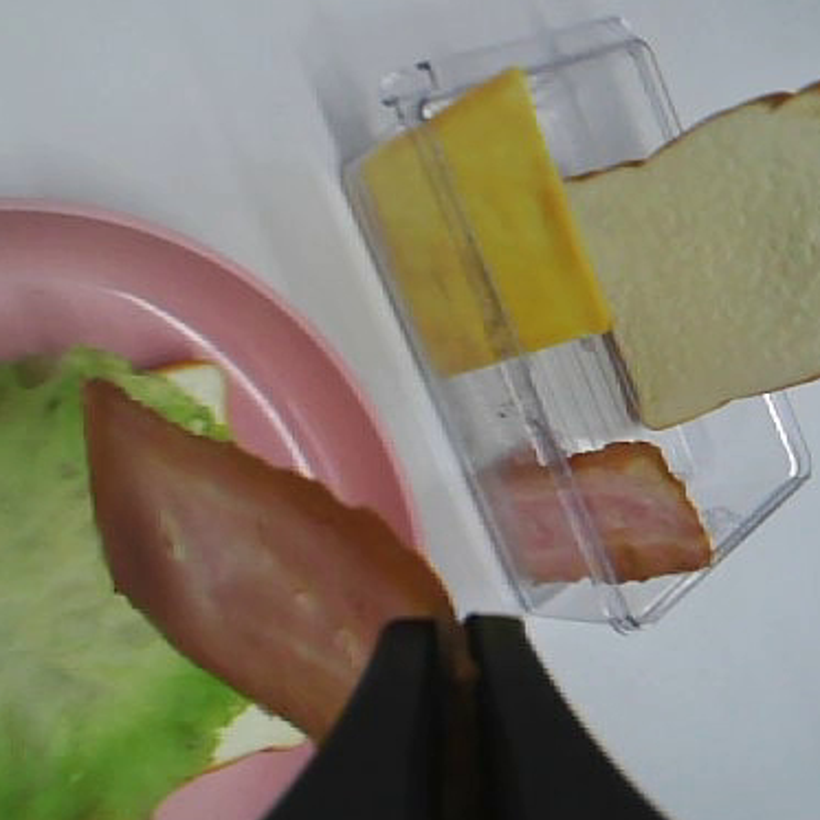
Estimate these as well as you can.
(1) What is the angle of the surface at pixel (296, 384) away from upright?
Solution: 35 deg.
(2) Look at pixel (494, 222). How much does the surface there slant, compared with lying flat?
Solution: 87 deg.
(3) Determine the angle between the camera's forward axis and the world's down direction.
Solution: 40 deg.
